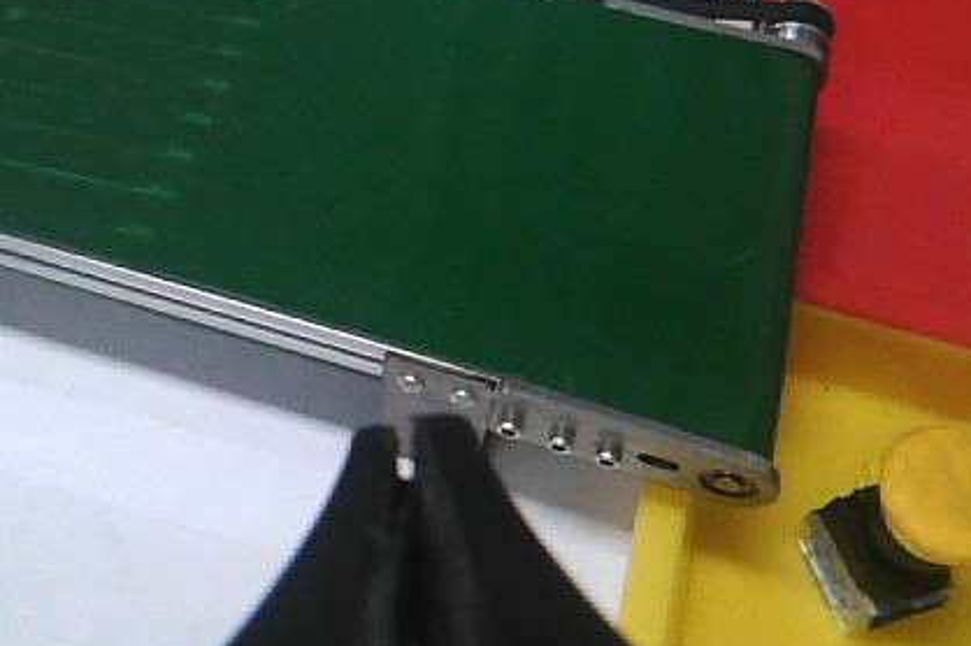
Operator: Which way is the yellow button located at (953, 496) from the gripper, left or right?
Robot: Right
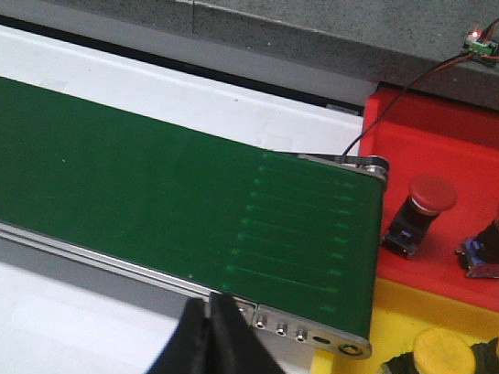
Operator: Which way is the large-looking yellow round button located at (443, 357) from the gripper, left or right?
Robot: Right
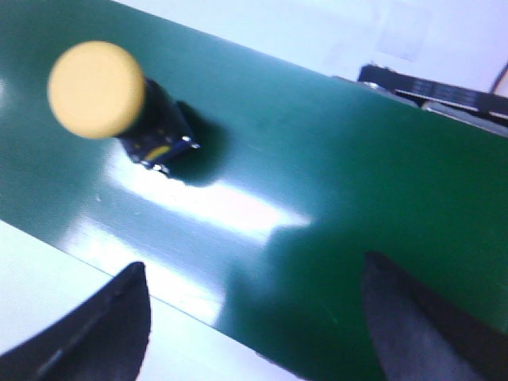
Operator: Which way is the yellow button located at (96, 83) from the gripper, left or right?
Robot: Left
